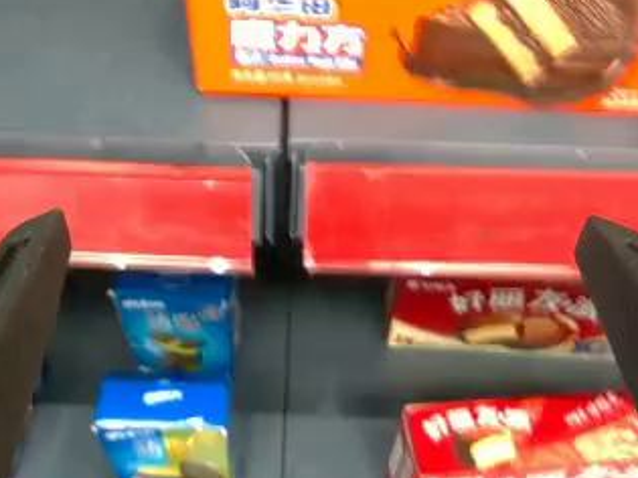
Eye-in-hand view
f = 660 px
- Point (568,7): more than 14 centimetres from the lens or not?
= Yes
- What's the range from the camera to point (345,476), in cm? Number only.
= 57.7
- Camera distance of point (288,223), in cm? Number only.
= 26.6
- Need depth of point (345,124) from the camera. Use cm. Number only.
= 26.1
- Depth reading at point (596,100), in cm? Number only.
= 26.5
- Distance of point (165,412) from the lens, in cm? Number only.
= 47.7
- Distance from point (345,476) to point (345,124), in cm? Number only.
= 40.4
